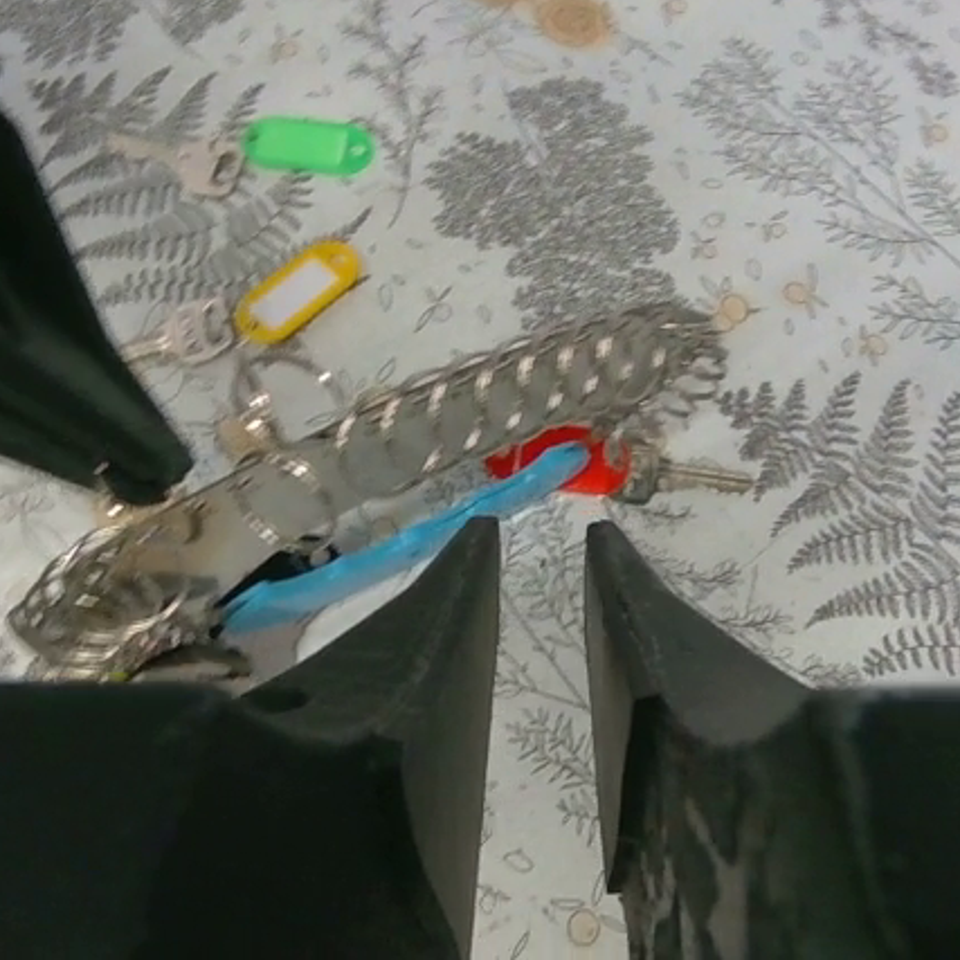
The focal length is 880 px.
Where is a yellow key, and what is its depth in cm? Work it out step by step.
Position in the image: (295, 297)
Endpoints: (240, 337), (351, 249)
Size in pixels = √((351 - 240)² + (337 - 249)²) = 142 px
Actual size ≈ 4.9 cm
Distance from the camera = focal length × actual size / size in pixels = 880 × 4.9 / 142 = 30.4 cm
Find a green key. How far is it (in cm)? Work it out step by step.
Position in the image: (313, 147)
Endpoints: (241, 139), (373, 151)
Size in pixels = √((373 - 241)² + (151 - 139)²) = 133 px
Actual size ≈ 4.9 cm
Distance from the camera = focal length × actual size / size in pixels = 880 × 4.9 / 133 = 32.4 cm
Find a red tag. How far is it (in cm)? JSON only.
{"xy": [605, 477], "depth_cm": 27.7}
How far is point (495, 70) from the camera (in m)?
0.345
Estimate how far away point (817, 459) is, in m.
0.298
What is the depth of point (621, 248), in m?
0.322
